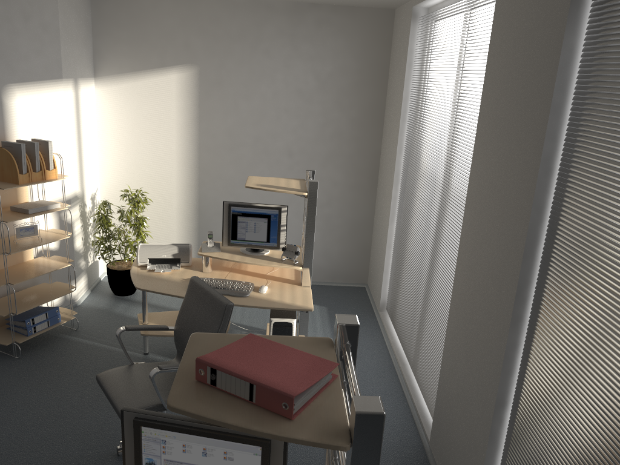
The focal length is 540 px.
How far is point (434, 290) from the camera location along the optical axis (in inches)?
150

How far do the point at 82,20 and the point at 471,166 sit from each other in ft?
13.2

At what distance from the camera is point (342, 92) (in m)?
5.59

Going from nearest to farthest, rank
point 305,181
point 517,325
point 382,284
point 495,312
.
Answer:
point 517,325
point 495,312
point 305,181
point 382,284

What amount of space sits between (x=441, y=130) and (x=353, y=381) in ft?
9.02

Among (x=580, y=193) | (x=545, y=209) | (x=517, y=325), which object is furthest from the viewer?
(x=517, y=325)

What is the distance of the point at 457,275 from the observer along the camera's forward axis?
3.15 meters

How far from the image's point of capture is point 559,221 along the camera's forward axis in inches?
85.4

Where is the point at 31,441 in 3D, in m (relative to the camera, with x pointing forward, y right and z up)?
(3.37, -1.75, -1.31)

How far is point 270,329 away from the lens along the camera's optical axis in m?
4.01

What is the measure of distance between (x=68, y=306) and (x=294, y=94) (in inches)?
121

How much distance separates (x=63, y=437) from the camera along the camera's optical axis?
3.43 metres

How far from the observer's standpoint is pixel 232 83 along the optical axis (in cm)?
552

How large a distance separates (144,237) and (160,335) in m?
1.70

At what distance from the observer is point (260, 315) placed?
5.31 metres

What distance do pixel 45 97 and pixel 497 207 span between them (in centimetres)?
384

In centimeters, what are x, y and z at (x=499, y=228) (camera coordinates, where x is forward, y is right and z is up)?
(258, 91, 2)

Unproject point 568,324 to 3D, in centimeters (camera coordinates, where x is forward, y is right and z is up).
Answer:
(207, 100, -35)

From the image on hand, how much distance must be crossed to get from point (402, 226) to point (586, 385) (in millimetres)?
3024

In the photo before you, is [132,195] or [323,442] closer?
[323,442]

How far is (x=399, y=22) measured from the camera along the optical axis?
5137 mm

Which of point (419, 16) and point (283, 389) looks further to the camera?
point (419, 16)

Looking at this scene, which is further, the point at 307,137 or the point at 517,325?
the point at 307,137
